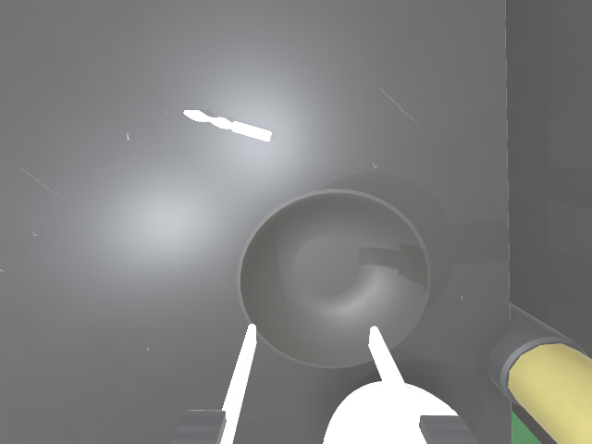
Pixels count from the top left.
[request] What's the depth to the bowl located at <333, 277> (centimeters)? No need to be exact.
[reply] 24
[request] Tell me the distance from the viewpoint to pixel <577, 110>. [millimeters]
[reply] 418
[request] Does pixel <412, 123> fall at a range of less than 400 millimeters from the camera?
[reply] yes
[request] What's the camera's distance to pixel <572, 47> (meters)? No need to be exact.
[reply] 0.41
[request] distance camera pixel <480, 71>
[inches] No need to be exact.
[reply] 8
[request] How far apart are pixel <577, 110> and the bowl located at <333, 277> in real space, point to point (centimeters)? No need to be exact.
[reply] 57
